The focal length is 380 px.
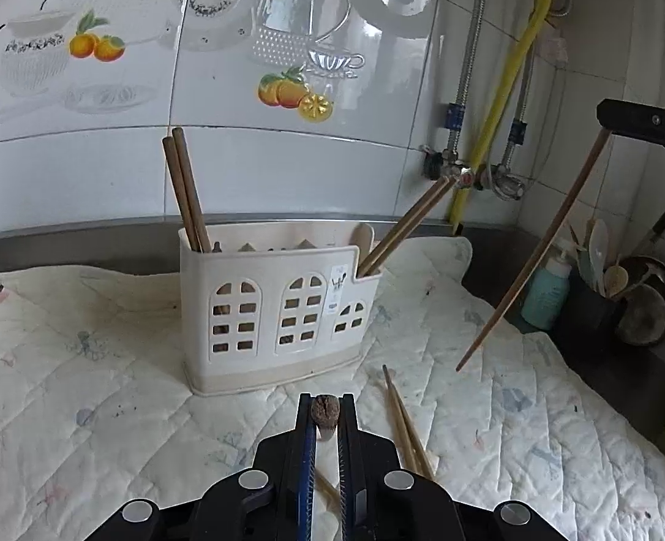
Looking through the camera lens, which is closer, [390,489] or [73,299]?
[390,489]

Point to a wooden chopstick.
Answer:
(325, 408)

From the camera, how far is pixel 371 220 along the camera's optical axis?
0.550m

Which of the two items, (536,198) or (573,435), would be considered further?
(536,198)

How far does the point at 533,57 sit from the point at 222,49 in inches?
19.58

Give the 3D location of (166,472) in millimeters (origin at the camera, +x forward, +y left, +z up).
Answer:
(236, 127, -150)

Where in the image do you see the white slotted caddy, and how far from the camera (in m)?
(275, 309), 0.319 m

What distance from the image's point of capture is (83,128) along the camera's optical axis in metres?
0.328

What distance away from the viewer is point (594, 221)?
1.727 feet

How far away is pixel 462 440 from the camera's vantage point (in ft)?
1.049

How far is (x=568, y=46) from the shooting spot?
0.544 m

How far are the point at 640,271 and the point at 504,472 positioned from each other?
50.4 cm

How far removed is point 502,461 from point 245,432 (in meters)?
0.242

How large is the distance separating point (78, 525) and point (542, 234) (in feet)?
2.683

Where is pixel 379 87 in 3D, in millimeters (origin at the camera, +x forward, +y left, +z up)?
(469, -63, 249)

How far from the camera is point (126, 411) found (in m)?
0.279

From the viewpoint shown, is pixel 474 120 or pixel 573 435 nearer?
pixel 573 435

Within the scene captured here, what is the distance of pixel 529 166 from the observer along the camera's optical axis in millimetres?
671

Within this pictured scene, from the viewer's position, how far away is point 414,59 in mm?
469
